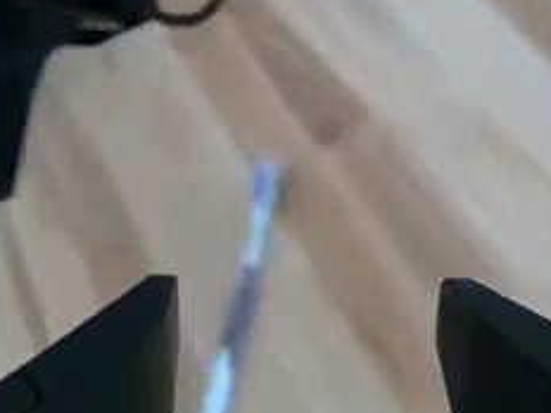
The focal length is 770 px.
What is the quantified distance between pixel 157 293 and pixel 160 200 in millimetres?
424

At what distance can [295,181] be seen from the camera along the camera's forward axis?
0.47m

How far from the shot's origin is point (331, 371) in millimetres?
420

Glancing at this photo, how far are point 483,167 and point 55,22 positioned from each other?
0.779ft

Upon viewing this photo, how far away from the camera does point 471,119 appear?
436 mm

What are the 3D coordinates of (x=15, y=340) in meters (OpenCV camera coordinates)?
(-0.181, 0.093, 0.531)

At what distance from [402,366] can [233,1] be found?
29.1 cm

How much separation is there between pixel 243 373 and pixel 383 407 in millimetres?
85

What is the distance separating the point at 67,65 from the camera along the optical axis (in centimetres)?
61.5

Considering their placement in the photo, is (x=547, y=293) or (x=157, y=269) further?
(x=157, y=269)

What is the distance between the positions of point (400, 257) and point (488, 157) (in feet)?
0.23

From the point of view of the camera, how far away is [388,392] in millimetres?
402

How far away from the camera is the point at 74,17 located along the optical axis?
0.32 meters

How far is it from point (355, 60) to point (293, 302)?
157 millimetres

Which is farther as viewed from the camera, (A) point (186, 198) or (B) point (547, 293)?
(A) point (186, 198)

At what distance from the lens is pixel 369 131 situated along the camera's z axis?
1.518ft

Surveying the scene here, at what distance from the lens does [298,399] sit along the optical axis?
1.389 ft

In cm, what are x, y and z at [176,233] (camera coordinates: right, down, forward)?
(-6.5, 1.7, 50.1)

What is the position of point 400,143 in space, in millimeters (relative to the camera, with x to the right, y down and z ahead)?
(71, -37, 451)

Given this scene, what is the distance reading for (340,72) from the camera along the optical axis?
48.8 cm
